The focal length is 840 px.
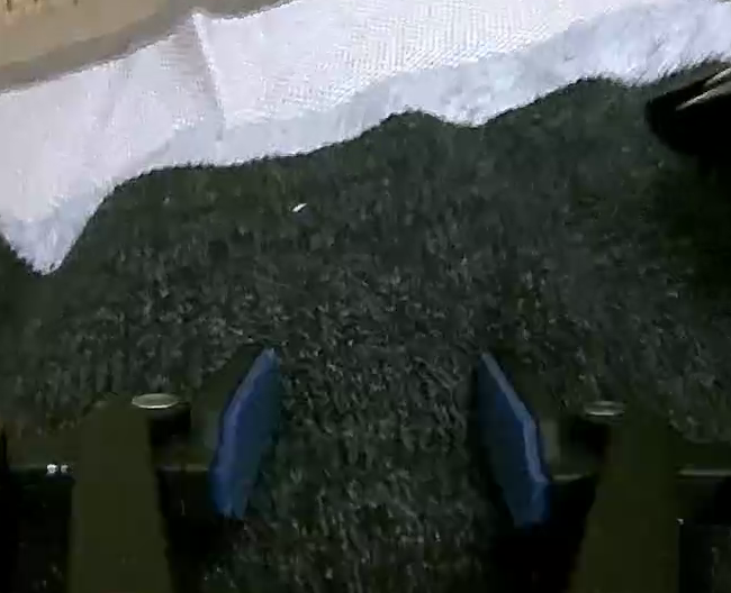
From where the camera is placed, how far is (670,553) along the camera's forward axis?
7.4cm

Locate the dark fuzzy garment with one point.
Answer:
(502, 275)

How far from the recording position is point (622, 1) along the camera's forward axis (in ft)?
1.269

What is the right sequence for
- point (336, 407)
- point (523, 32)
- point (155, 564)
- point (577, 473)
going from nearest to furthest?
point (155, 564), point (577, 473), point (336, 407), point (523, 32)

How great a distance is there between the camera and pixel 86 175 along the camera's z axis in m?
0.377

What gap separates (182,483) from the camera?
0.104m

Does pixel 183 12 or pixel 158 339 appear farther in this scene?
pixel 183 12

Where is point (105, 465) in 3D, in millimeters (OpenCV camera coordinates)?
(-29, 20, 93)

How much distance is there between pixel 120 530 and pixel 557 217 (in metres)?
0.124

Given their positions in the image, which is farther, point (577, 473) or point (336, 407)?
point (336, 407)

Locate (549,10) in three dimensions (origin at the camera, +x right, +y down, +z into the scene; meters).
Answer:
(0.090, -0.139, 0.393)

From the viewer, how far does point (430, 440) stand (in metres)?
0.143

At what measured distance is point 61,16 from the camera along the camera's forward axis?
0.488 metres

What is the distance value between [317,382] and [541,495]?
0.060 meters

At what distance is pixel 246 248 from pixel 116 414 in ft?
0.249

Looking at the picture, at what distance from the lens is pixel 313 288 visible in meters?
0.167

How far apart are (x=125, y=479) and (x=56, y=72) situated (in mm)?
431

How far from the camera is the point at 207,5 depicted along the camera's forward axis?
1.549 feet
